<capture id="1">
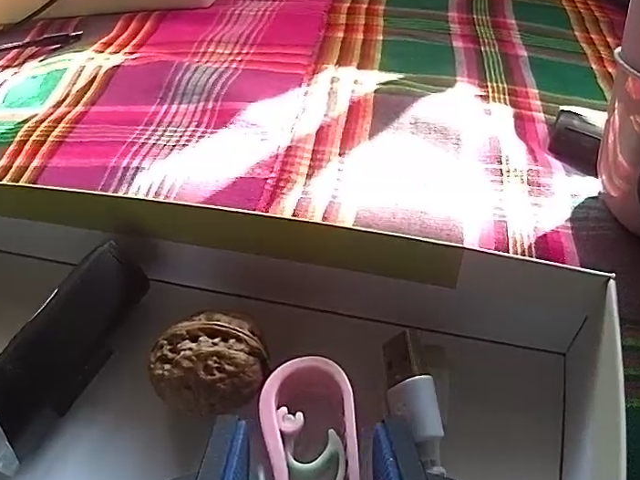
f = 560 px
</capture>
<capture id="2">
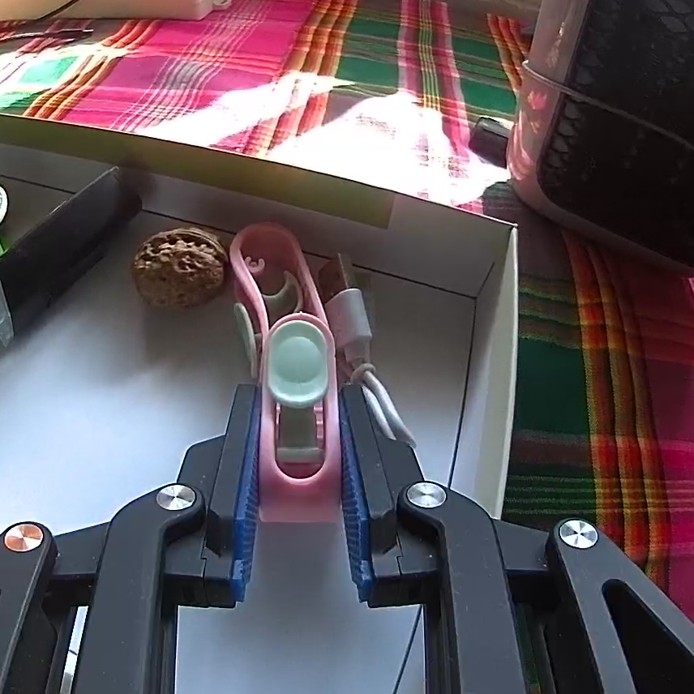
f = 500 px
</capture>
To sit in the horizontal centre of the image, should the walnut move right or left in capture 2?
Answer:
Right.
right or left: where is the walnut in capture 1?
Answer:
Left.
